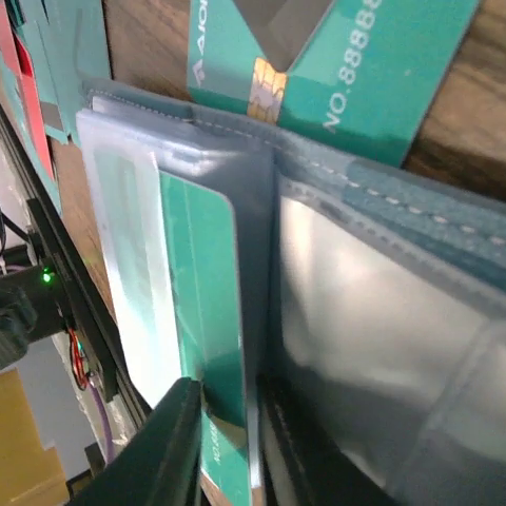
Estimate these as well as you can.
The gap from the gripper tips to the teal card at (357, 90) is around 71mm.
